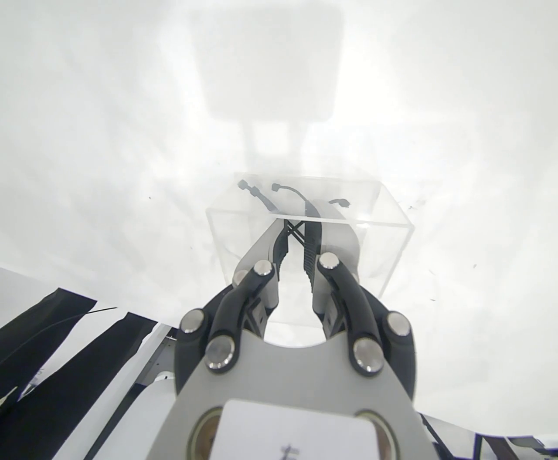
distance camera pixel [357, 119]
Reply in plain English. From the viewpoint of this photo, pixel [357, 119] is 99 millimeters away.
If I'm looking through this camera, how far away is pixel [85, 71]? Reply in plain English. Pixel [85, 71] has a depth from the camera of 100 millimeters.
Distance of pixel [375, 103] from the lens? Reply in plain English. From where the picture was taken, pixel [375, 103] is about 94 millimeters away.
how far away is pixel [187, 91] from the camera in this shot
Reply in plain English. Pixel [187, 91] appears at a camera distance of 100 millimeters.
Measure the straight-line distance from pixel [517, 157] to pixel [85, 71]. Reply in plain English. Between pixel [517, 157] and pixel [85, 71], the distance is 229 millimeters.
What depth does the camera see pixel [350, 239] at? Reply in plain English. The range from the camera to pixel [350, 239] is 97 millimeters.
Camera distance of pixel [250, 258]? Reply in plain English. Pixel [250, 258] is at a depth of 92 millimeters.
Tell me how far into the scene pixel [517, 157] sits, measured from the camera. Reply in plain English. In this image, the depth of pixel [517, 157] is roughly 101 millimeters.
